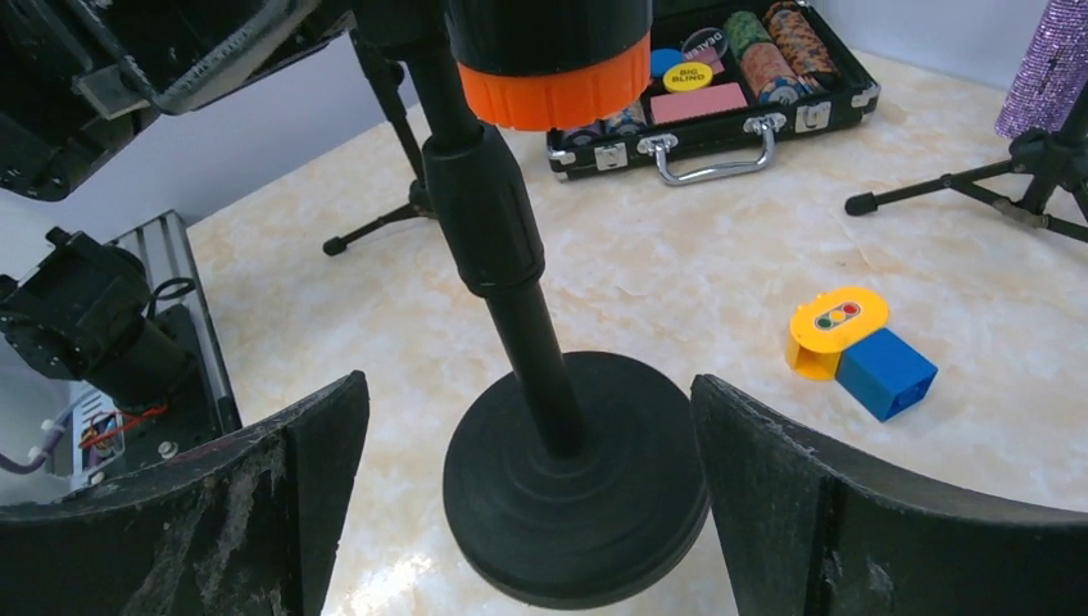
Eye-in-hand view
1. How long is the yellow block at (848, 313) in reality?
(a) 36 millimetres (b) 133 millimetres (c) 18 millimetres (d) 69 millimetres
(d)
2. Where along the depth axis is the round-base stand, counting from the camera?
(a) 280 millimetres (b) 183 millimetres
(b)
3. What gripper opening do I need for the yellow block at (848, 313)?
(a) 23 millimetres (b) 57 millimetres (c) 36 millimetres
(c)
4. need width of the blue block at (885, 375)
(a) 93 millimetres (b) 24 millimetres (c) 47 millimetres (d) 186 millimetres
(c)
